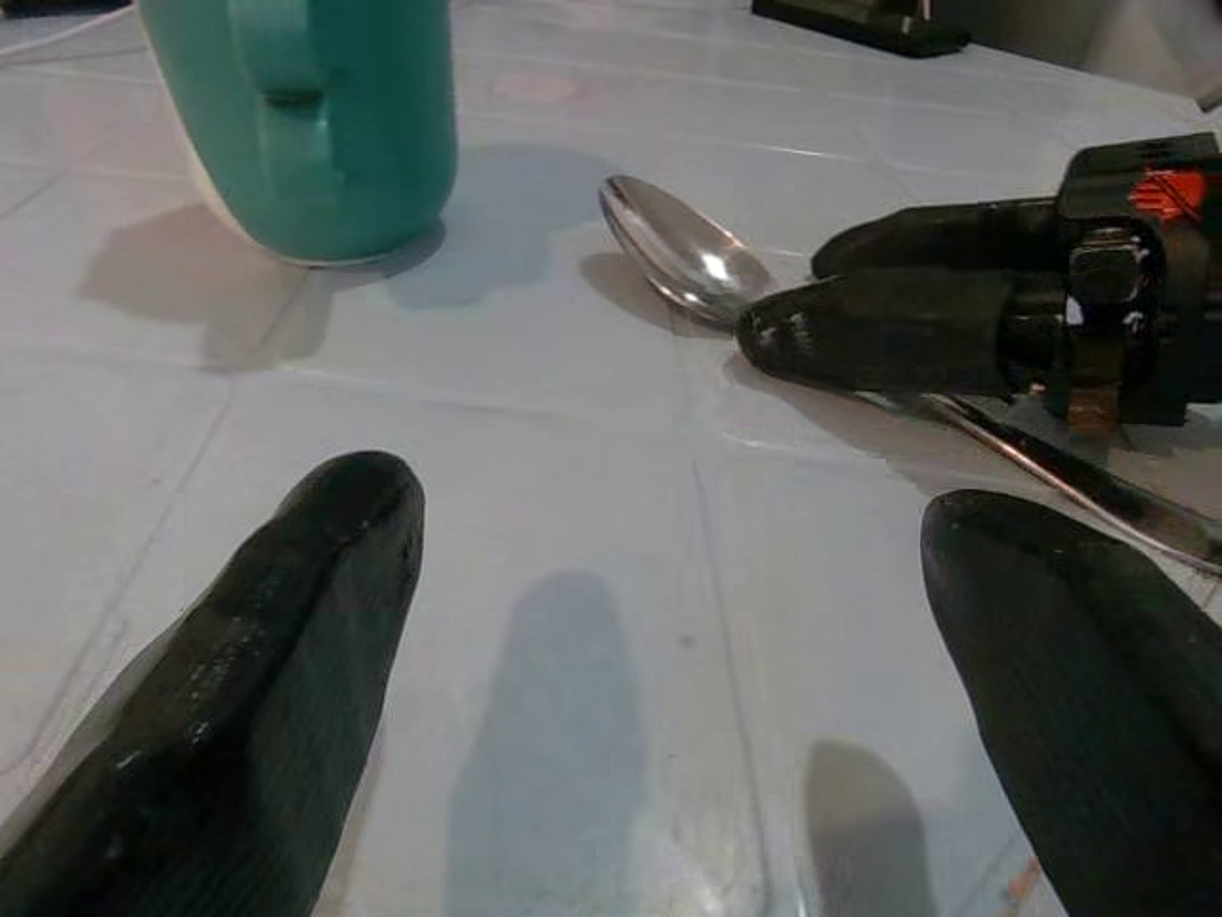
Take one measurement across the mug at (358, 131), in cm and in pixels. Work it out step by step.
Actual span ≈ 6.8 cm
Edges: (186, 131), (453, 131)
Span in pixels = 453 − 186 = 267 px
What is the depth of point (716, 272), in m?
0.229
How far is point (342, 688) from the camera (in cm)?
7.4
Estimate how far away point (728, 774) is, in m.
0.121
